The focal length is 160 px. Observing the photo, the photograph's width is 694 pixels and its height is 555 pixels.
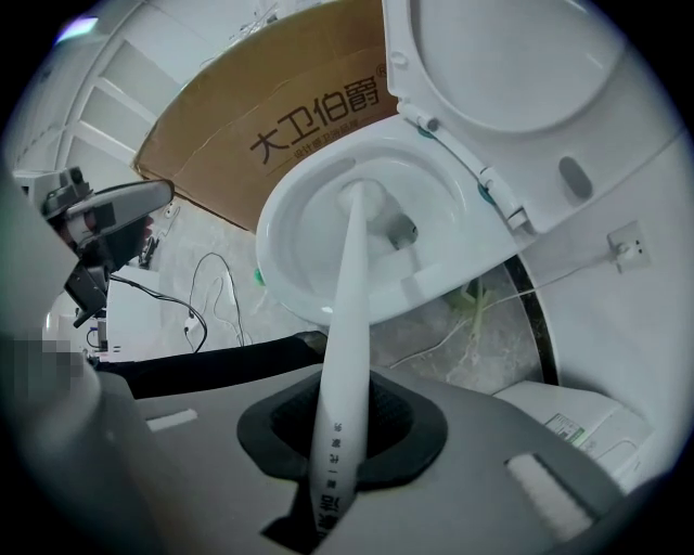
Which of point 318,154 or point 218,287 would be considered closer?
point 318,154

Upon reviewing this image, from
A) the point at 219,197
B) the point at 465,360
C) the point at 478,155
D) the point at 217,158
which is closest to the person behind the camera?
the point at 478,155

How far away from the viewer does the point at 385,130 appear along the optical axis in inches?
10.09

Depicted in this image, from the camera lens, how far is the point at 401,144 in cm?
25.4

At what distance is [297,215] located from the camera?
13.55 inches

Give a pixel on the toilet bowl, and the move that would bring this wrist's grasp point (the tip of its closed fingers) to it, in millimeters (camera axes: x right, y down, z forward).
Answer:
[294,233], offset (-106, -159, 236)

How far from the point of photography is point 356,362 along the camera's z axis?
80 millimetres

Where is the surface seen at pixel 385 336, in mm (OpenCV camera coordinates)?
(142, 198, 570)

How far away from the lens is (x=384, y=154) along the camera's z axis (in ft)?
0.968

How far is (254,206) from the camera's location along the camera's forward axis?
18.03 inches

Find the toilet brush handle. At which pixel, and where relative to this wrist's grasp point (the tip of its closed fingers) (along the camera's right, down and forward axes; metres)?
[348,314], offset (0.009, -0.033, -0.007)

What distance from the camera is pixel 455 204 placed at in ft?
0.747

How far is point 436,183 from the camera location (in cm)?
26.7

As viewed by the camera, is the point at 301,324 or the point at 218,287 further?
the point at 218,287

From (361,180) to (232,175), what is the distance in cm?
33.4

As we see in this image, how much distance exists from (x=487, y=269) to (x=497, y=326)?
488mm

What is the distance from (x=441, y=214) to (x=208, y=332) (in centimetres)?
125.7

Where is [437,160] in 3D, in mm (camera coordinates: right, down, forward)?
(157, -208, 224)

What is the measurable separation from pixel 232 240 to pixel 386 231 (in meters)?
0.928
